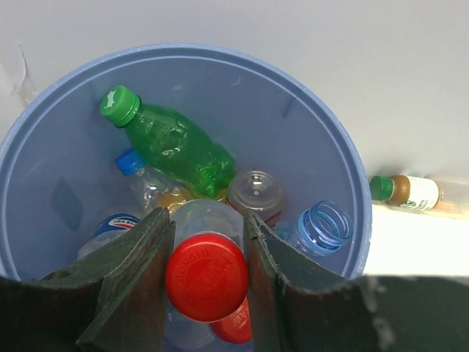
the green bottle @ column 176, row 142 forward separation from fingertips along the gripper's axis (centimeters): 11.0
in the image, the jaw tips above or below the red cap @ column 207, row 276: above
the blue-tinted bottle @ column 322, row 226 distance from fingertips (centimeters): 9.0
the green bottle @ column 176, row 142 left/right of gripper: left
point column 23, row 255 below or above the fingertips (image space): below
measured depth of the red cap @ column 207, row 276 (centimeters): 10.3
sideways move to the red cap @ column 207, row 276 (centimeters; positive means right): 0.2
